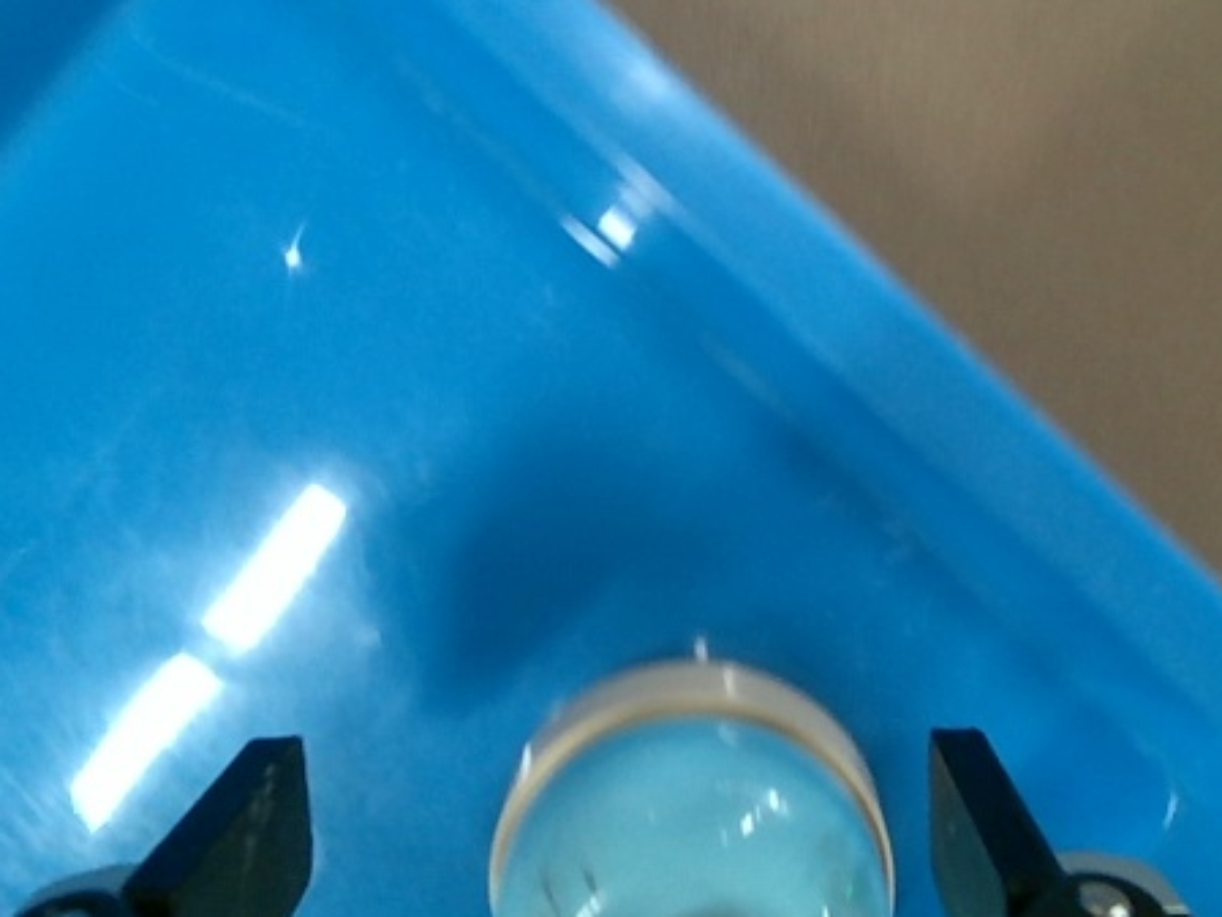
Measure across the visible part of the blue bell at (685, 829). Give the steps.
Physical size ≈ 6.0 cm
Edges: (496, 829), (885, 829)
Size in pixels = 885 - 496 = 389 px
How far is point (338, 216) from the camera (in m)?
0.17
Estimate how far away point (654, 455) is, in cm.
17.1
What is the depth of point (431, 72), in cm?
16.2
